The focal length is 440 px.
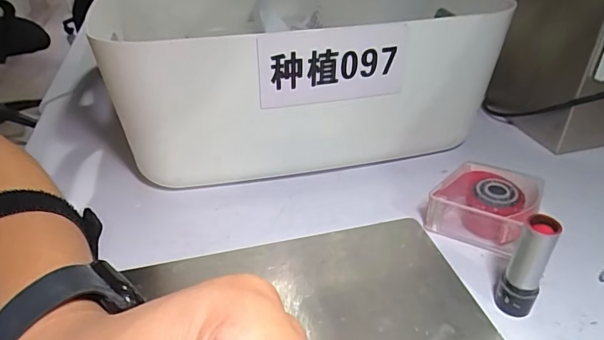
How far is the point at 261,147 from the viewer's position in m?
0.32

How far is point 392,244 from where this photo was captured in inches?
11.22

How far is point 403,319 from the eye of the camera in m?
0.24

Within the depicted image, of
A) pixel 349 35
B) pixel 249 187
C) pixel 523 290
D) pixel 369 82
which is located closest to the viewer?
pixel 523 290

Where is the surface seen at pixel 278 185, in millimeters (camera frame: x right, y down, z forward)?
(-19, 12, 351)

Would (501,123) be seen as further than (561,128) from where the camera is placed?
Yes

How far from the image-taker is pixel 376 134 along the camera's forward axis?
1.080ft

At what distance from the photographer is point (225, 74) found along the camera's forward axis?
0.883 ft

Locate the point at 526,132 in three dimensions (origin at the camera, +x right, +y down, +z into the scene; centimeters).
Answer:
(19.9, -3.3, 39.0)

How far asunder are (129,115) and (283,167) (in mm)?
116

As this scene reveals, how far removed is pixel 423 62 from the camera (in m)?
0.30

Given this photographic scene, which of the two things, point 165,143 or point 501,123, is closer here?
point 165,143

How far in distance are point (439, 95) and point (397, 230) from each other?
105 millimetres

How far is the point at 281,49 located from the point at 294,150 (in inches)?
3.30

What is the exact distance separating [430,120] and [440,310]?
0.15 metres

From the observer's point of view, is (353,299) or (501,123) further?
(501,123)

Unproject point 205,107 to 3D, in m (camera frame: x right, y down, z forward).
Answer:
(-0.064, -0.042, 0.292)

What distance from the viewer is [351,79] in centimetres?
29.4

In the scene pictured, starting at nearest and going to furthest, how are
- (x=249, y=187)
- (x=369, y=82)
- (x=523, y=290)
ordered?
(x=523, y=290) → (x=369, y=82) → (x=249, y=187)

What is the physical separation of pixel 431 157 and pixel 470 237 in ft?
0.32

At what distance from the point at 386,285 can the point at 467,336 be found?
50 mm

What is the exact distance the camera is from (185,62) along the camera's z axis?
26.1 centimetres

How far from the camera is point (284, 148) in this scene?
12.73 inches
